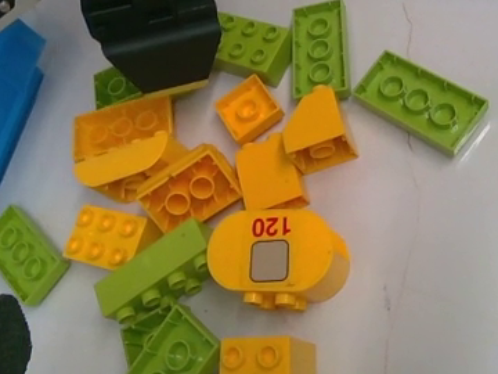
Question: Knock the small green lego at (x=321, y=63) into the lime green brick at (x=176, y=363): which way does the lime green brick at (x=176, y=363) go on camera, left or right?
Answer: left

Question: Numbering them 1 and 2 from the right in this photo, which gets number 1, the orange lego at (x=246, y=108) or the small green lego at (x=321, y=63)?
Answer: the small green lego

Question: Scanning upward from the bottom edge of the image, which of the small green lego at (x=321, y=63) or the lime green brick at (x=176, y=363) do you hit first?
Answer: the lime green brick

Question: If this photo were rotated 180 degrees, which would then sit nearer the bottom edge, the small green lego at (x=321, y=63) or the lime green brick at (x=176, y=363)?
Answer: the small green lego

